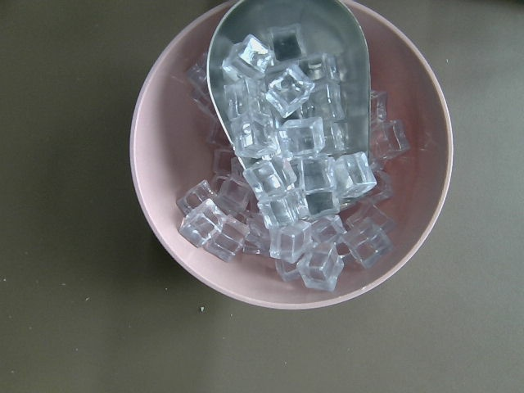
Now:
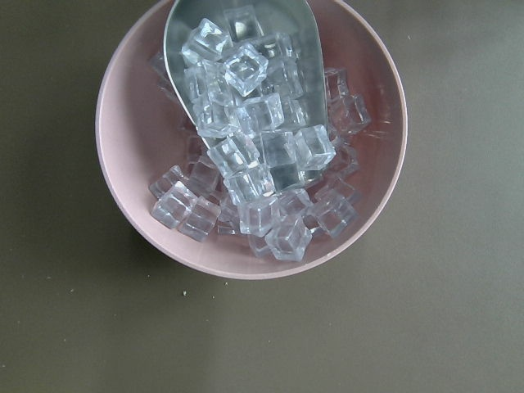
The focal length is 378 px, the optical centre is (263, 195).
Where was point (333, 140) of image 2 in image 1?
[370, 166]
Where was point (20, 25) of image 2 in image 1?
[48, 23]
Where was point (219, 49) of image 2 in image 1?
[261, 66]
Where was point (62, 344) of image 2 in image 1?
[74, 353]
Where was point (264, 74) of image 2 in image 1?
[307, 96]
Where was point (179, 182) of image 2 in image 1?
[209, 199]
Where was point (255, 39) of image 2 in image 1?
[300, 59]
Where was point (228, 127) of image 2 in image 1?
[266, 148]
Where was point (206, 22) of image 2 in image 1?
[251, 38]
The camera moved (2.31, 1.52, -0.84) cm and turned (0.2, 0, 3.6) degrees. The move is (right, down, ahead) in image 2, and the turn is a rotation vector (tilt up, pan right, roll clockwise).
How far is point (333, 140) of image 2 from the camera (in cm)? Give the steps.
Match in image 1: (370, 166)
Lens distortion: small
Corrected for the turn = (370, 166) rotated by (-0.2, 0, -3.6) degrees = (368, 161)
Shift in x = 368 - 333 = 35 px
Pixels from centre = 368 - 263 = 105 px
Depth = (focal length · move right - pixels from centre · move ahead) / shift = (378 · 2.31 - 105 · (-0.84)) / 35 = (873.18 - (-88.2)) / 35 = 961.38 / 35 = 27.5 cm
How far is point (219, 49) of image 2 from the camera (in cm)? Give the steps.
Match in image 1: (261, 66)
Lens distortion: small
Corrected for the turn = (261, 66) rotated by (-0.2, 0, -3.6) degrees = (253, 68)
Shift in x = 253 - 219 = 34 px
Pixels from centre = 253 - 263 = -10 px
Depth = (focal length · move right - pixels from centre · move ahead) / shift = (378 · 2.31 - (-10) · (-0.84)) / 34 = (873.18 - 8.4) / 34 = 864.78 / 34 = 25.4 cm
